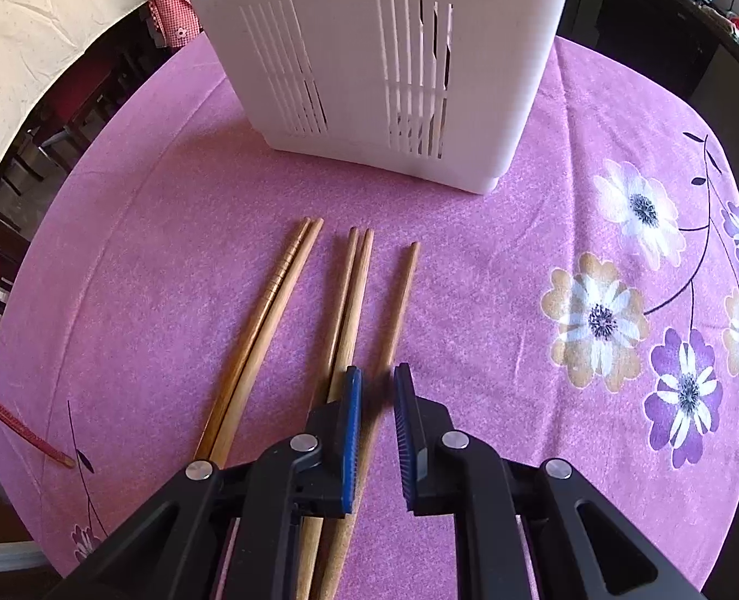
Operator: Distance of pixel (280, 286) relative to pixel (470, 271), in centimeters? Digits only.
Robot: 8.4
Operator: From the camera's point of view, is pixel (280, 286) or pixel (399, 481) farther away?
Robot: pixel (280, 286)
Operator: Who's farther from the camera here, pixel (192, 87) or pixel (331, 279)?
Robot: pixel (192, 87)
